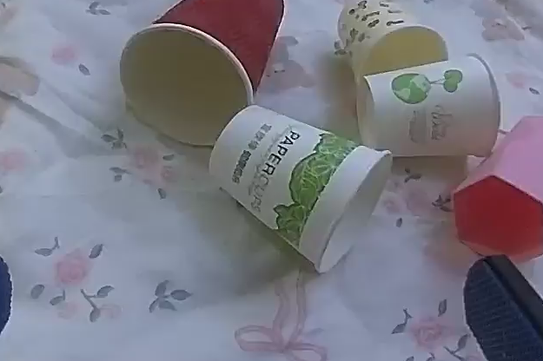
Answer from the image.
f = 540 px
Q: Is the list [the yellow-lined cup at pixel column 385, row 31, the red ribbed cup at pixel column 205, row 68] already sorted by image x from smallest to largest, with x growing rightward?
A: no
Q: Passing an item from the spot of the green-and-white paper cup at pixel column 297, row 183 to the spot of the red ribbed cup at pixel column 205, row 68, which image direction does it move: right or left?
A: left
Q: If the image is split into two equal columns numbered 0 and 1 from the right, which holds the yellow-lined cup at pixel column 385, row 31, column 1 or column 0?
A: column 0
